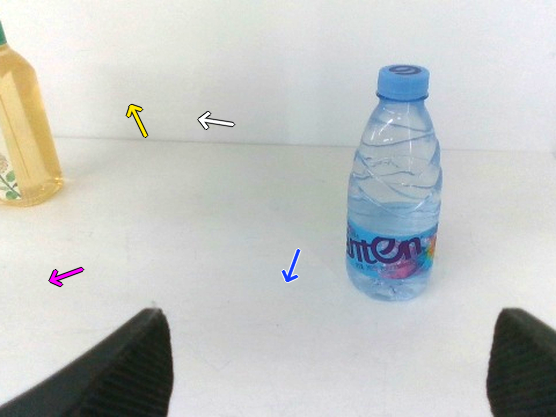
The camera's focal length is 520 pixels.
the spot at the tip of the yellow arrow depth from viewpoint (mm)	643
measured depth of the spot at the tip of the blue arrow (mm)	407
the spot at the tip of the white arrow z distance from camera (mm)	638
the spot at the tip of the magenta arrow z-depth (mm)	414
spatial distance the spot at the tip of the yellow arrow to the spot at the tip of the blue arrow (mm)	350
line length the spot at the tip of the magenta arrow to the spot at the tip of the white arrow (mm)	290
